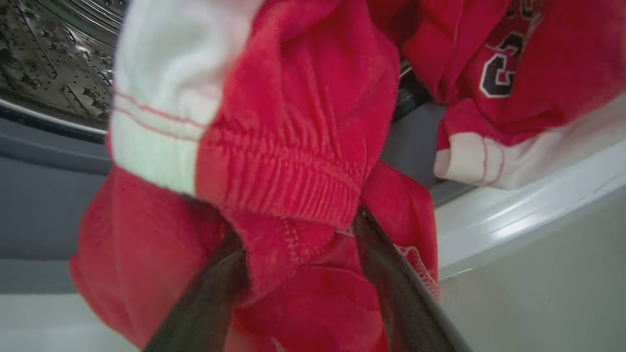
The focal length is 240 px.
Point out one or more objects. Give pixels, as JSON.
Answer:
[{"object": "clothes", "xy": [302, 122]}, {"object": "steel drum", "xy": [54, 59]}]

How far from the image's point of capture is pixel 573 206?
13.1 cm
